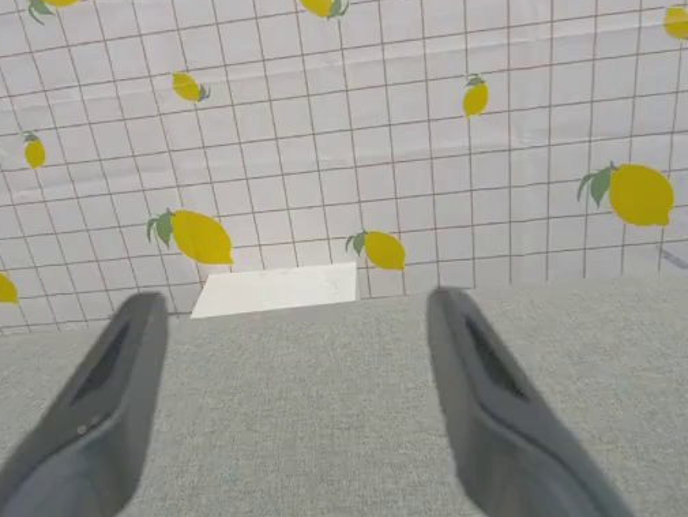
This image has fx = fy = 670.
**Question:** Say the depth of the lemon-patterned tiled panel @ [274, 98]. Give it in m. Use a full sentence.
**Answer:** Seen from the camera, the lemon-patterned tiled panel @ [274, 98] lies at a depth of 0.877 metres.

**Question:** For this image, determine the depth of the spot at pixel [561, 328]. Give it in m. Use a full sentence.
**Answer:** Along the camera's viewing axis, the spot at pixel [561, 328] is 0.379 metres out.

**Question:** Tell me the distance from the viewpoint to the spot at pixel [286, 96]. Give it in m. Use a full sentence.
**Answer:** The spot at pixel [286, 96] is at a depth of 0.875 metres.

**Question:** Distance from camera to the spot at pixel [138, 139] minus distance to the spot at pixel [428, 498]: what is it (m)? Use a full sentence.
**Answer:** In this image, the spot at pixel [138, 139] is behind the spot at pixel [428, 498] by roughly 0.629 metres.

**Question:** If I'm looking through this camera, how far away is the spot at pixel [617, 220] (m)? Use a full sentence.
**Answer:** From the lens, the spot at pixel [617, 220] is about 0.949 metres away.

